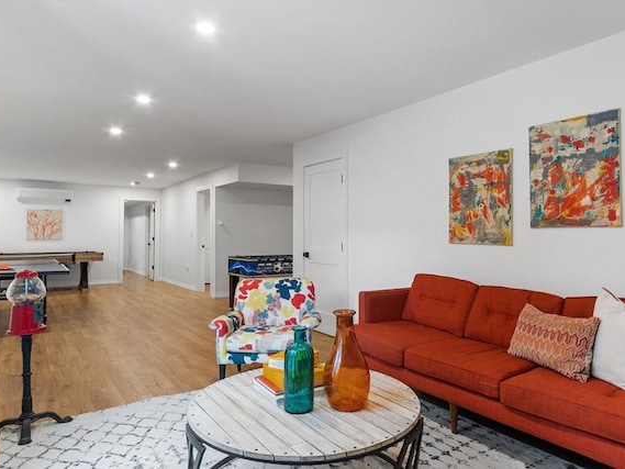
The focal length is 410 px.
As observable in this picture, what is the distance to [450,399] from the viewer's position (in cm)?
235

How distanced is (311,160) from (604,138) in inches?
128

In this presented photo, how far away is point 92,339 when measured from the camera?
4.63m

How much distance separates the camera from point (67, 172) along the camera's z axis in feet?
26.3

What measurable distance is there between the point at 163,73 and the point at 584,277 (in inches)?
130

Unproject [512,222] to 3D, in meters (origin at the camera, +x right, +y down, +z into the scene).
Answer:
(1.49, -0.09, 3.00)

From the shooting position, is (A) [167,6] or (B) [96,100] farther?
(B) [96,100]

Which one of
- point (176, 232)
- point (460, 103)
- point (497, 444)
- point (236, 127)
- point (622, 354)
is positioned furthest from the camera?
point (176, 232)

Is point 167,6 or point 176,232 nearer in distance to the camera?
point 167,6

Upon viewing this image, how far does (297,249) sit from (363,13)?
3.53m

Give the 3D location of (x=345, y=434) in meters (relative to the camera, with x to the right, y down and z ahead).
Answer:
(0.12, 0.72, 1.45)

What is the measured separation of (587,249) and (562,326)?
0.72 meters

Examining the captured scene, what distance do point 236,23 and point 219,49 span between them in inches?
14.8

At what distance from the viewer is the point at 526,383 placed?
6.50 feet

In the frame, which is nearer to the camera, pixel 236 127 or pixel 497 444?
pixel 497 444

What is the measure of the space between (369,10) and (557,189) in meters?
1.71

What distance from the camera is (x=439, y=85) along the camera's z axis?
3.34 m

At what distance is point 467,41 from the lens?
2.58m

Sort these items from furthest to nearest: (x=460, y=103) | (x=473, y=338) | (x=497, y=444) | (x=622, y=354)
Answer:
(x=460, y=103) → (x=473, y=338) → (x=497, y=444) → (x=622, y=354)

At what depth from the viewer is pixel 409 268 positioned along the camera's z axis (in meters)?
3.82

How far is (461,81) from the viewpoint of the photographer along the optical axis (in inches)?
128

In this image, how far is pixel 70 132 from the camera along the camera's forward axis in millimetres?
4892

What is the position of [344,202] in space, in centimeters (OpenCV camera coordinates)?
(37, -36, 463)
